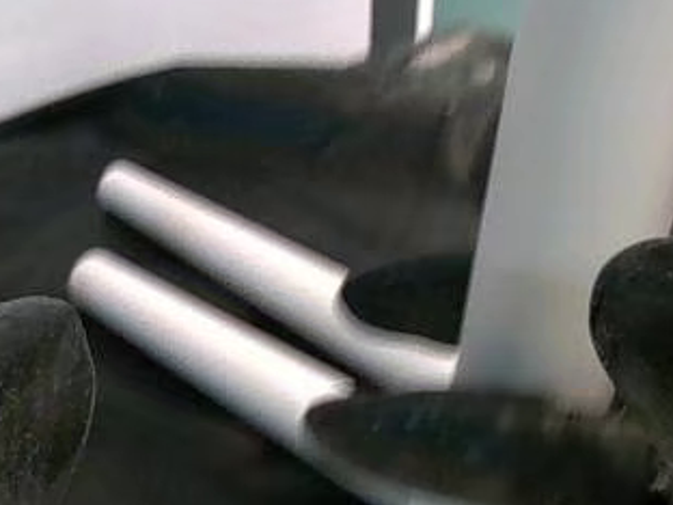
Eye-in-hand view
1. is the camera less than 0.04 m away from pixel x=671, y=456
no
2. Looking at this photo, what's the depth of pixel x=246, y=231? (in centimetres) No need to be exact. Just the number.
41
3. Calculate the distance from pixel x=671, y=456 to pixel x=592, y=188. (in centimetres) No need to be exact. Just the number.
6
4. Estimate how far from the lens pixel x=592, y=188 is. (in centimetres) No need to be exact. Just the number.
15
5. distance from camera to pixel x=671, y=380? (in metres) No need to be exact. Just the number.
0.09
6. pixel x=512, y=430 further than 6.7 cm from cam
yes
